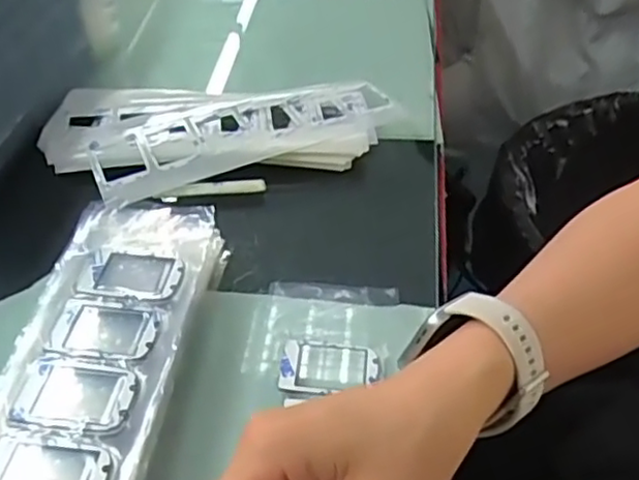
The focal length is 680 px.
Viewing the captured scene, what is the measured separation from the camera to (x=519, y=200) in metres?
0.818

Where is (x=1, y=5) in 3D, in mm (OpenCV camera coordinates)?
(-227, -165, 491)

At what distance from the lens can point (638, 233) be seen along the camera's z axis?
1.167ft

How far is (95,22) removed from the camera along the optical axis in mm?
641

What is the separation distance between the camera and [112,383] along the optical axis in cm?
29.9

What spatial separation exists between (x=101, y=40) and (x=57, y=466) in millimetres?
487

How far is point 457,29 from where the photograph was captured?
1.295 meters

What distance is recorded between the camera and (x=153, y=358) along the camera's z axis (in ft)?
1.022

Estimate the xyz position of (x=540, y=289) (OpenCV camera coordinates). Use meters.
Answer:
(0.100, 0.024, 0.321)

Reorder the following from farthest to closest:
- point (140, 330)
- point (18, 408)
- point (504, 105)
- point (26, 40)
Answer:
point (504, 105) > point (26, 40) > point (140, 330) > point (18, 408)

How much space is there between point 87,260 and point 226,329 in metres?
0.085

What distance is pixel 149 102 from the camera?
1.792 ft

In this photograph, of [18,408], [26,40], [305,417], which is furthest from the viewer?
[26,40]

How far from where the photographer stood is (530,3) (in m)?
1.093

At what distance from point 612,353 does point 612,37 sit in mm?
830

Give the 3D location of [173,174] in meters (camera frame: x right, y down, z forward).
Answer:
(-0.103, -0.044, 0.477)

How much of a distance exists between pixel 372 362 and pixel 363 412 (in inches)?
4.68

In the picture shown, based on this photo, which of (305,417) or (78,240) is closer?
(305,417)

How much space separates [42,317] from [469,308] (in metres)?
0.203

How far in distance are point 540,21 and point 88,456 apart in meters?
1.022

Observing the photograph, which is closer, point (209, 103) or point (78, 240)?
point (78, 240)

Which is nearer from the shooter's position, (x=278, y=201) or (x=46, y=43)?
(x=278, y=201)

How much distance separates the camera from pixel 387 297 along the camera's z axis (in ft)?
1.351
